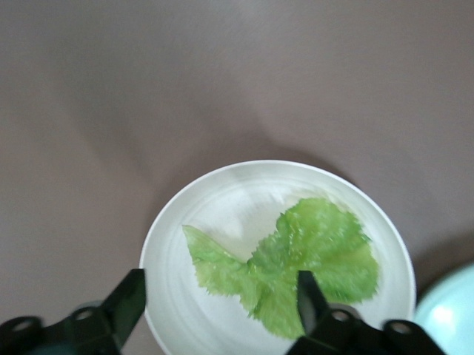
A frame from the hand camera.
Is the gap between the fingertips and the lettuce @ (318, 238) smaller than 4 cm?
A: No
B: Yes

A: No

